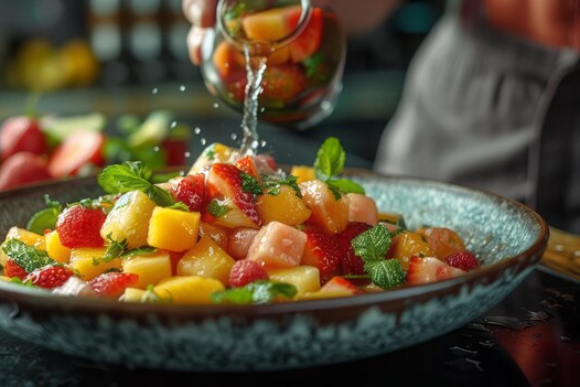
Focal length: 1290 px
When the sliced strawberry @ (233, 194) and the speckled blue bowl @ (238, 328) are compared by camera distance, the farther is the sliced strawberry.
The longest visible dimension of the diced pineapple chunk @ (188, 289) is 2.7 cm.
At its longest, the sliced strawberry @ (233, 194) measures roughly 3.3 cm.
